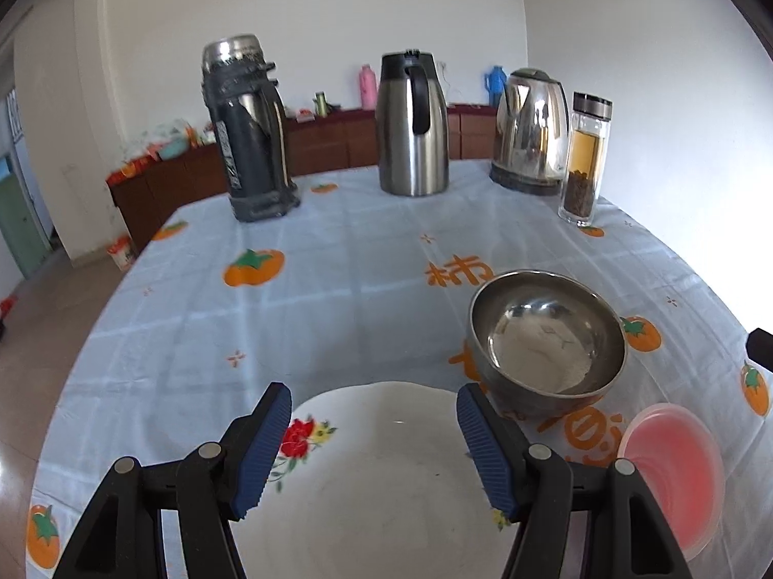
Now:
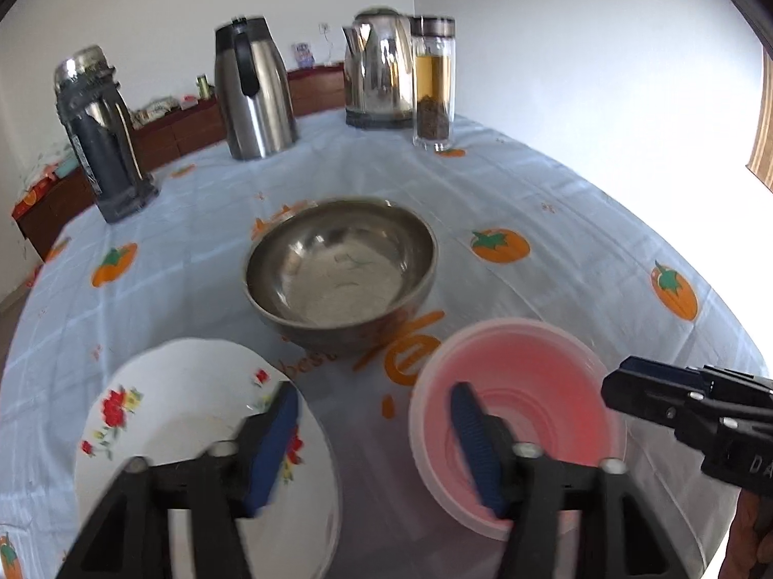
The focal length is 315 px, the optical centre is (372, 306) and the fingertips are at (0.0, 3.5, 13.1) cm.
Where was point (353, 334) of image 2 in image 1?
[556, 404]
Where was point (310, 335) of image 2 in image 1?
[528, 397]
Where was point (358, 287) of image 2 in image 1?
[554, 361]
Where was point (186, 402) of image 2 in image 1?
[384, 446]
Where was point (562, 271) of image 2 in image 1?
[683, 363]
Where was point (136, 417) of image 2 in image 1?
[321, 452]
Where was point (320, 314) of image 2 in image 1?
[528, 379]
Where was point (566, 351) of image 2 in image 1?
[699, 435]
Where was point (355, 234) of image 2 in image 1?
[557, 310]
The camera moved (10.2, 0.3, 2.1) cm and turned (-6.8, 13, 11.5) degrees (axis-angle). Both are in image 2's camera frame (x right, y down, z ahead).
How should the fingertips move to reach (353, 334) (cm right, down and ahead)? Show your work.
Same point in image 1: (556, 404)
Lens distortion: too large to triangulate
Depth by eye ≈ 16.7 cm
Right of the camera = (x - centre x) · depth / focal length = (353 - 372) · 16.7 / 315 = -1.0 cm
Down from the camera = (y - centre y) · depth / focal length = (334 - 306) · 16.7 / 315 = 1.5 cm
From the fingertips = (right, down, depth) - fingertips = (-1.0, 1.5, 16.7) - (0.0, 3.5, 13.1) = (-1.0, -2.0, 3.6) cm
Is that point where the fingertips would close? no
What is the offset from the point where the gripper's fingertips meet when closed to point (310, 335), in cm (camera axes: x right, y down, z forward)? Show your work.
Same point in image 1: (528, 397)
Lens distortion: too large to triangulate
Depth by eye ≈ 16.3 cm
Right of the camera = (x - centre x) · depth / focal length = (310 - 372) · 16.3 / 315 = -3.2 cm
Down from the camera = (y - centre y) · depth / focal length = (335 - 306) · 16.3 / 315 = 1.5 cm
From the fingertips = (right, down, depth) - fingertips = (-3.2, 1.5, 16.3) - (0.0, 3.5, 13.1) = (-3.2, -2.0, 3.2) cm
Is that point where the fingertips would close? no
